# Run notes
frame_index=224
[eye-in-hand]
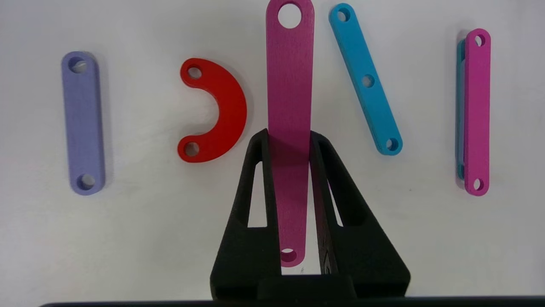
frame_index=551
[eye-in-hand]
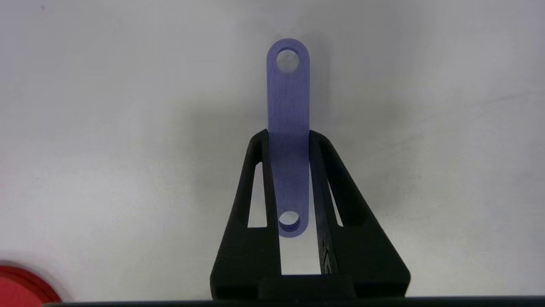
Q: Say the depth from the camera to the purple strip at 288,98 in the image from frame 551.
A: roughly 4.5 inches
